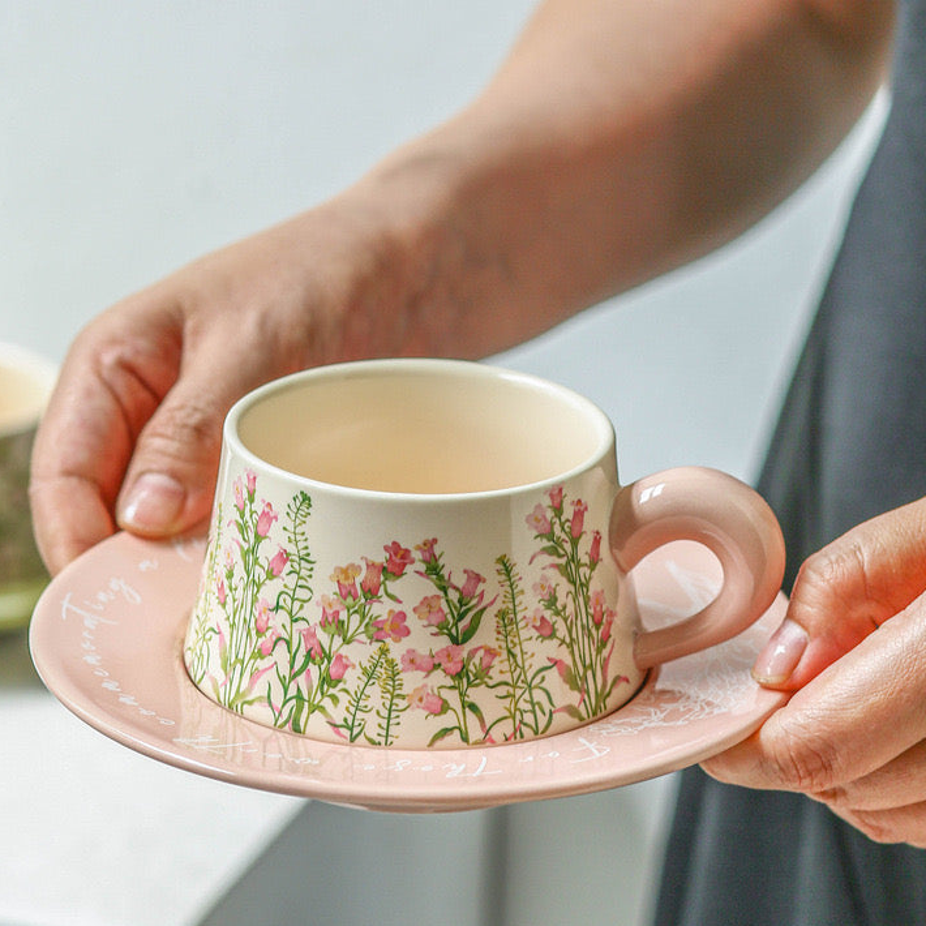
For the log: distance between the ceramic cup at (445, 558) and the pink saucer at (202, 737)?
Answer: 2.4 inches
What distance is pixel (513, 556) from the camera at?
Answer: 17.3 inches
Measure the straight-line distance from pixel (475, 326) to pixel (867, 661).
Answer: 9.0 inches
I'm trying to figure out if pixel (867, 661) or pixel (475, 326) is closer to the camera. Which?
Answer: Pixel (867, 661)
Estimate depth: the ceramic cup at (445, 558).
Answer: 17.0 inches
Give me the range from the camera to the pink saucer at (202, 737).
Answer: 16.7 inches
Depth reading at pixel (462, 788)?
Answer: 15.8 inches
